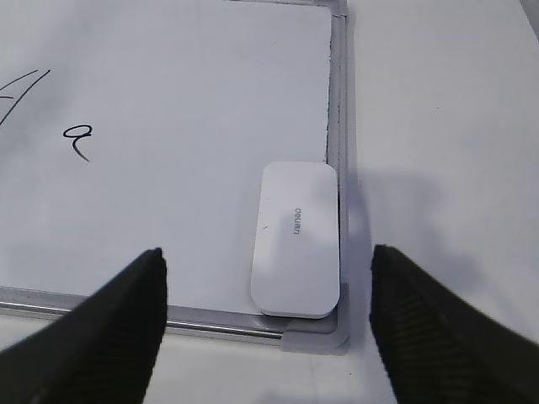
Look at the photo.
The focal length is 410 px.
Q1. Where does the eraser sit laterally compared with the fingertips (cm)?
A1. right: 2.4 cm

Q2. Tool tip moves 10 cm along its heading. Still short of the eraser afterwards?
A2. yes

